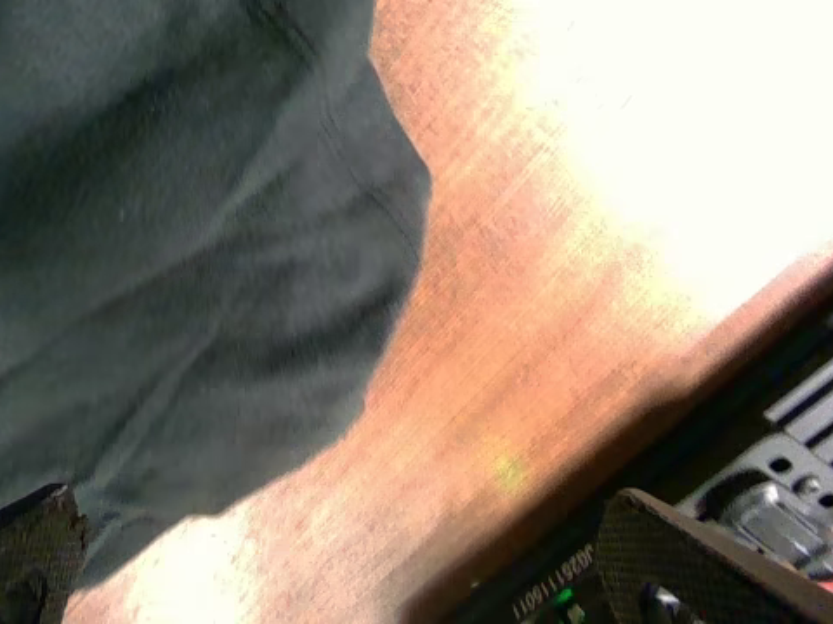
Determine whether the grey garment at pixel (111, 182) is positioned to the right of the gripper in the frame. Write 1 for yes and 0 for no.
0
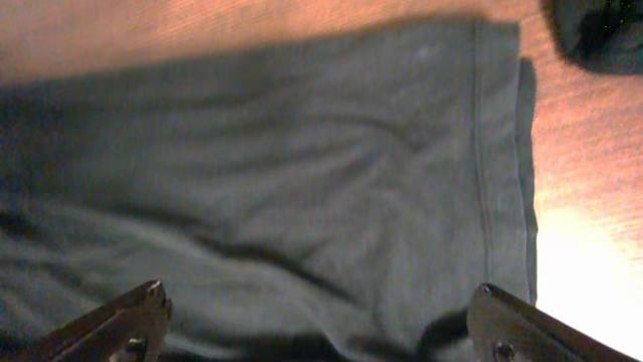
Determine whether the grey garment at pixel (295, 179) is positioned to the right of the gripper in the frame. Write 1 for yes and 0 for no.
0
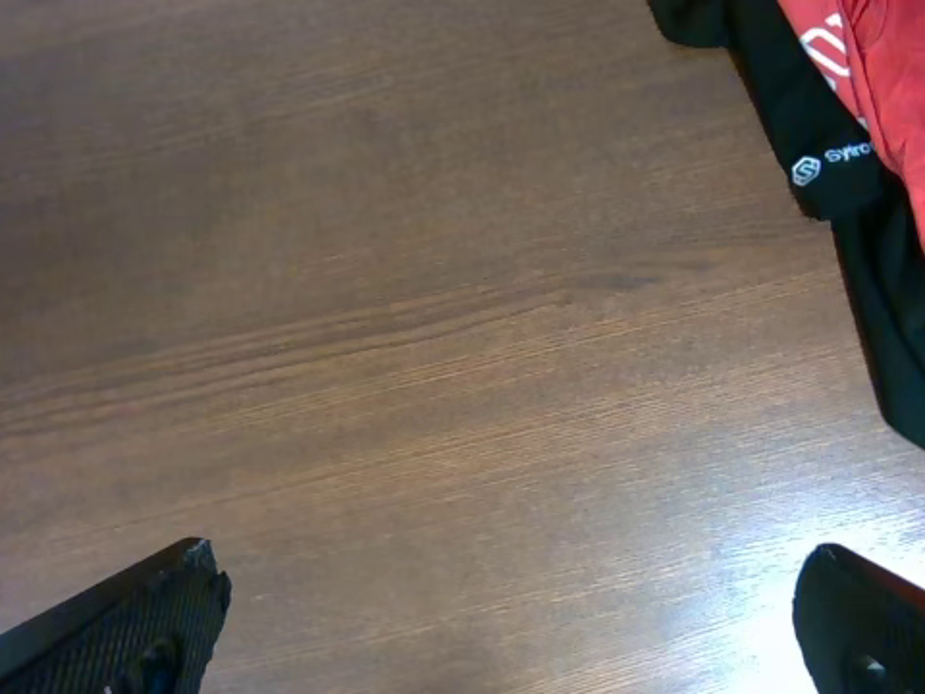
Determine whether the small white logo at pixel (806, 170) is positioned to the right of the gripper in the frame. Write 1 for yes and 0 for no.
1
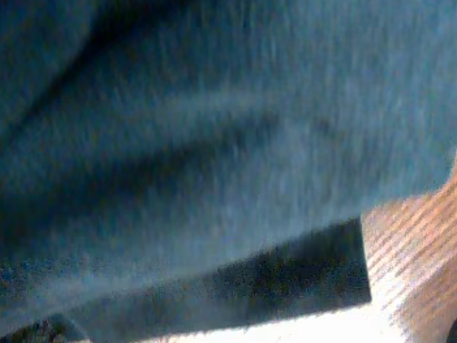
Determine whether the grey garment at pixel (133, 108) is positioned to the right of the gripper in the frame. Write 1 for yes and 0 for no.
0
